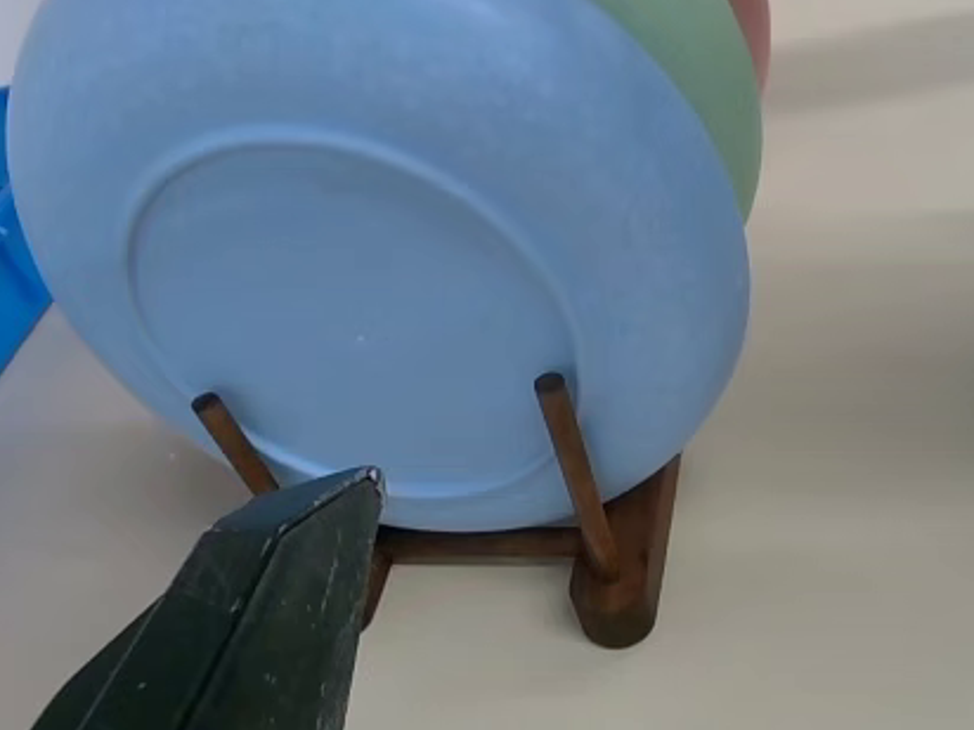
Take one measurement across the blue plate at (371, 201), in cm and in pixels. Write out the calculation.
True size ~ 16.8 cm
Edge pixels: (23, 52), (736, 358)
Size in the image = sqrt((736 - 23)**2 + (358 - 52)**2) = 776 px
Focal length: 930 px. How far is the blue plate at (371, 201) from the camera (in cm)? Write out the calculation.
Distance = focal length * true size / size in the image = 930 * 16.8 / 776 = 20.1 cm
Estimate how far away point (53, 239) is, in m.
0.214
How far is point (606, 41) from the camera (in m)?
0.176
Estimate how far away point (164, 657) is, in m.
0.064
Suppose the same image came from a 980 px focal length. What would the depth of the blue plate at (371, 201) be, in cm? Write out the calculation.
Distance = focal length * true size / size in the image = 980 * 16.8 / 776 = 21.2 cm
